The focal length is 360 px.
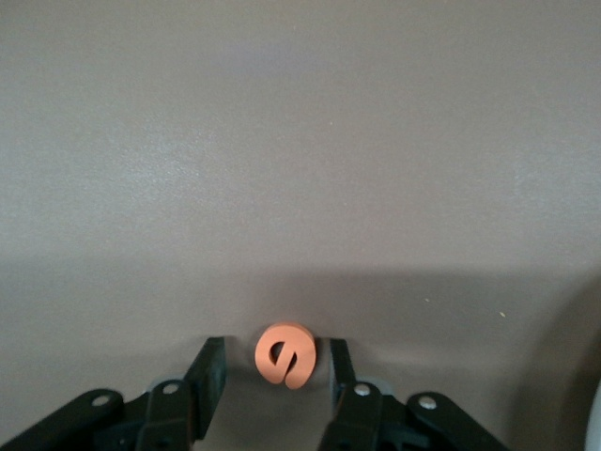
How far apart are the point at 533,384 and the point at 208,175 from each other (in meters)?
0.169

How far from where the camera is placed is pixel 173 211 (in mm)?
163

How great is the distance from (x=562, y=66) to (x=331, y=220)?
12.4 centimetres

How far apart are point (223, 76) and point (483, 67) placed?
117 millimetres

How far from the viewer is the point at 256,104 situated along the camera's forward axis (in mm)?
163

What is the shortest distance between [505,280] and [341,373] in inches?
3.37

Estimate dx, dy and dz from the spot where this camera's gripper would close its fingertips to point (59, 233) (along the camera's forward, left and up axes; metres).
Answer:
(0.000, 0.100, 0.057)

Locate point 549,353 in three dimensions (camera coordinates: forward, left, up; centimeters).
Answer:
(15.5, -10.7, -5.5)

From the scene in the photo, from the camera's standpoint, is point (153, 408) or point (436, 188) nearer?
point (153, 408)

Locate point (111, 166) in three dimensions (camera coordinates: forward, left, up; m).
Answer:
(0.164, 0.087, 0.027)

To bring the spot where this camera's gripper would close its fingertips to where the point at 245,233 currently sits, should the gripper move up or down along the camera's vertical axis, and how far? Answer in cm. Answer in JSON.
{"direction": "up", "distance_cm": 5.7}

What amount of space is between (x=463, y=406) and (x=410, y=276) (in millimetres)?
60

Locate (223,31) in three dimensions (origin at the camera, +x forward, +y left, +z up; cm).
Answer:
(16.5, 3.6, 8.9)

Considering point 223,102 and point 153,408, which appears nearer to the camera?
point 153,408

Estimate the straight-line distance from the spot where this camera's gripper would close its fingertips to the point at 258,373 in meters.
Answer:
0.011

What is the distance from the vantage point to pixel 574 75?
6.29 inches

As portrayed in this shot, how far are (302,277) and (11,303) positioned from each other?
13.3 centimetres

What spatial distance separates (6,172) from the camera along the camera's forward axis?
165 millimetres

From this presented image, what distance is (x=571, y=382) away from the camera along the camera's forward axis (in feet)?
0.506

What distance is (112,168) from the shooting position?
16.4 centimetres

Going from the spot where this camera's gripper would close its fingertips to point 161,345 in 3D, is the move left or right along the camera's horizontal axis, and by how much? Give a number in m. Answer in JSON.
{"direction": "left", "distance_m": 0.052}

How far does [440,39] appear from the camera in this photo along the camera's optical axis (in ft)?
0.531

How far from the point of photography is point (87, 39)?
0.546 feet

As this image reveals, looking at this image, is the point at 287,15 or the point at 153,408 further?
the point at 287,15

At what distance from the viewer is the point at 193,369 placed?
13.0cm
